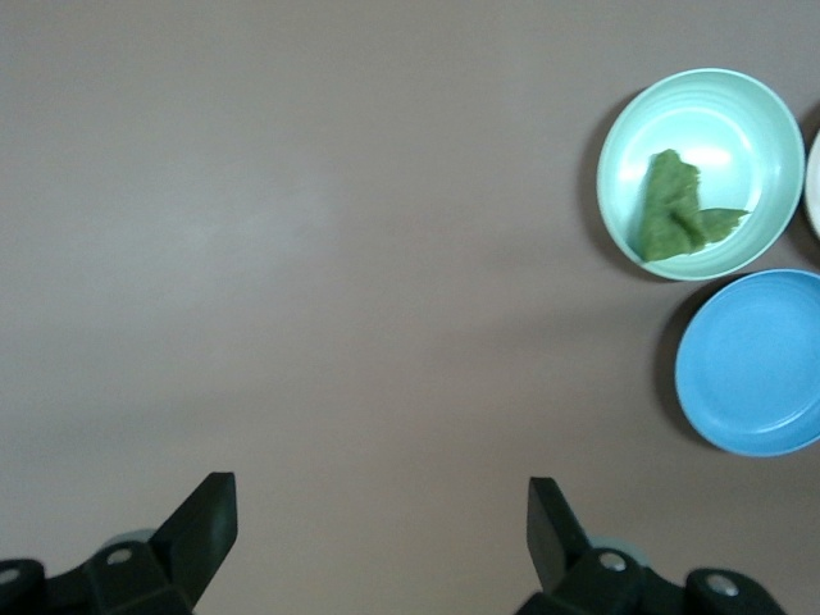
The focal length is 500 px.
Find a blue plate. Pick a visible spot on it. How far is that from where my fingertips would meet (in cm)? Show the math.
Where the fingertips would meet: at (382, 500), depth ≈ 16.4 cm
Blue plate: at (747, 368), depth ≈ 51.4 cm
Ahead = object depth − fingertip depth = 51.4 − 16.4 = 35.0 cm
Right of the fingertips ≈ 35.9 cm
Down from the fingertips ≈ -0.4 cm
Straight-line distance = √(ahead² + right² + down²) = √(35.0² + 35.9² + (-0.4)²) = 50.1 cm
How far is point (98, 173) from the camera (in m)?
0.491
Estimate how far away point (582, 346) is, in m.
0.520
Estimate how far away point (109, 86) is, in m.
0.479
